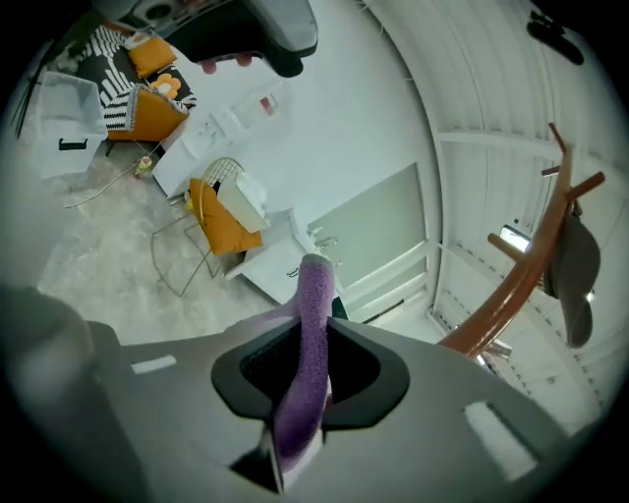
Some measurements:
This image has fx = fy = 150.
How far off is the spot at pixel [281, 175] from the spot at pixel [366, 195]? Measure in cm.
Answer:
94.4
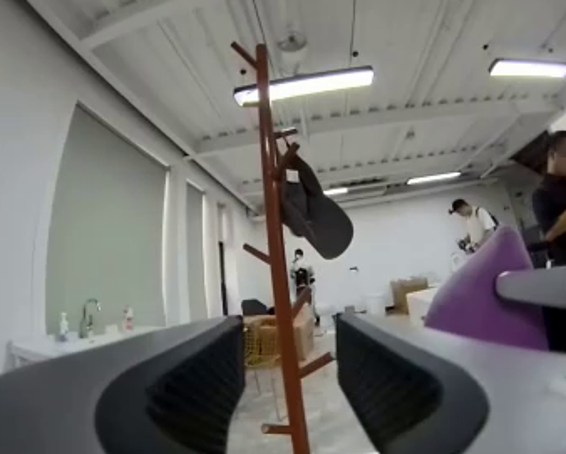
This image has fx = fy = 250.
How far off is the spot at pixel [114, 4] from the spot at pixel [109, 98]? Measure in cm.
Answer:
82.6
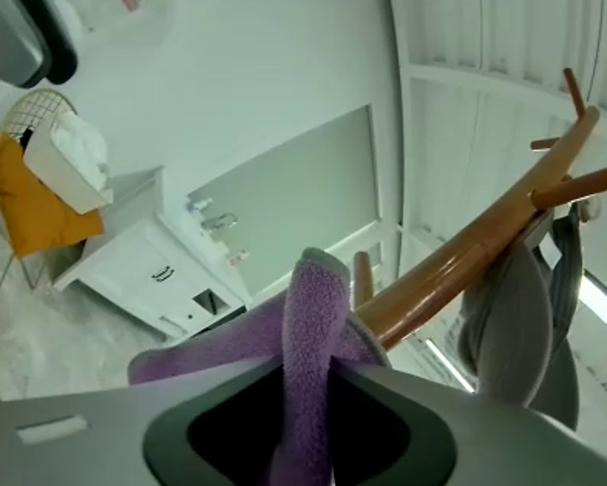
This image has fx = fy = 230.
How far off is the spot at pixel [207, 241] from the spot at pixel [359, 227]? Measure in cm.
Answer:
175.5
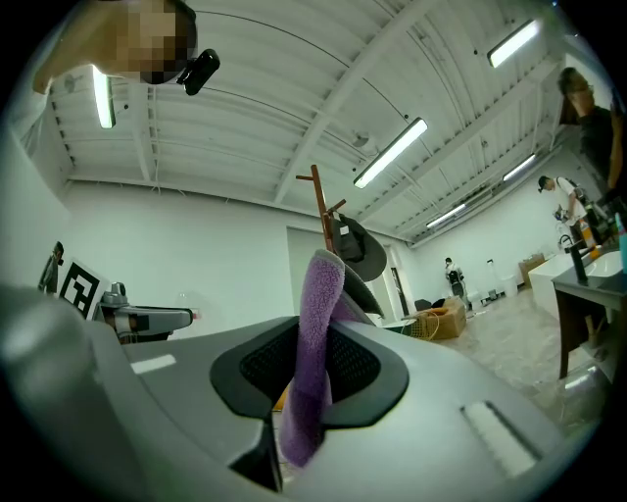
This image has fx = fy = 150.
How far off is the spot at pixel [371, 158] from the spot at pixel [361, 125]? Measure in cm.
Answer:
54.0
